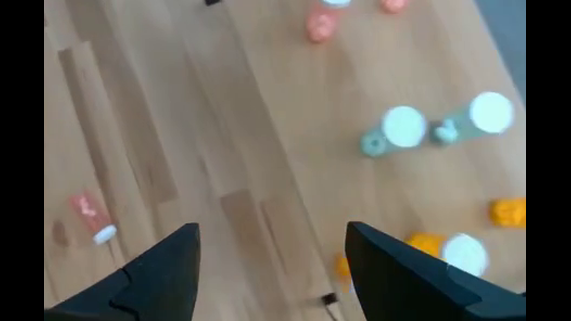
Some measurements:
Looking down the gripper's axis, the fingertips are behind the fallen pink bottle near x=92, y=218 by 11.2 inches.
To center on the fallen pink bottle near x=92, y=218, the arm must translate left.
